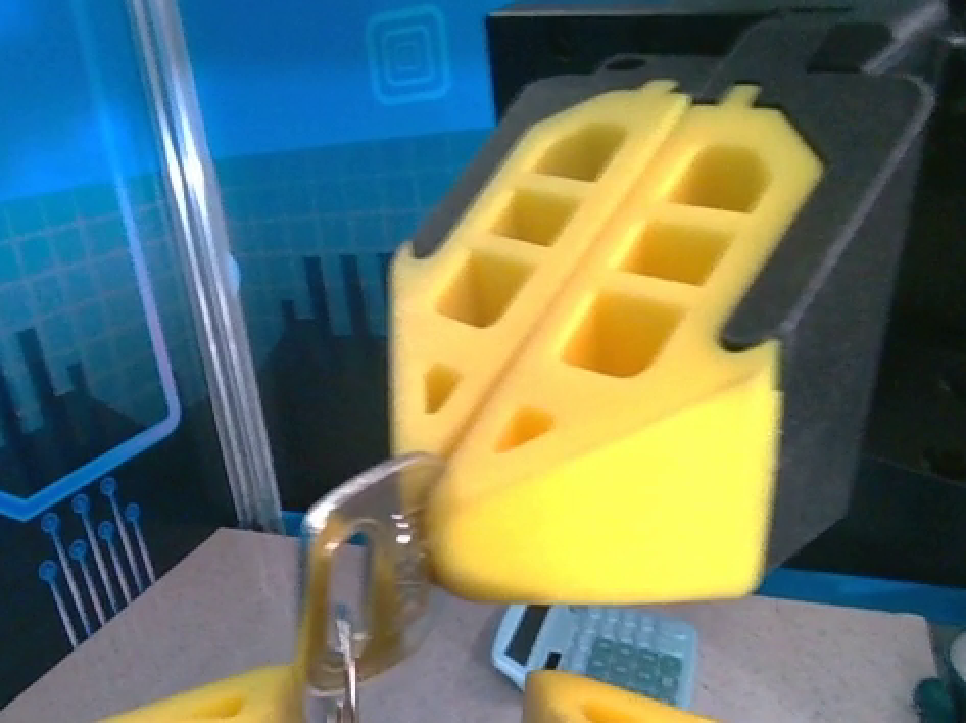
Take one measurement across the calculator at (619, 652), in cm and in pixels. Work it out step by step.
Physical span ~ 15.1 cm
Edges: (496, 637), (694, 662)
Span in the image = sqrt((694 - 496)**2 + (662 - 637)**2) = 200 px
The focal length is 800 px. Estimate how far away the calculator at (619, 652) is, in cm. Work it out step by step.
Depth = focal length * physical span / span in the image = 800 * 15.1 / 200 = 60.4 cm
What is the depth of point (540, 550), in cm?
8.4
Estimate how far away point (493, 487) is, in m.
0.079
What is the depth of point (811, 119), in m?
0.088
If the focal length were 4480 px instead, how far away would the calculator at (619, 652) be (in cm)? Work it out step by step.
Depth = focal length * physical span / span in the image = 4480 * 15.1 / 200 = 338.2 cm
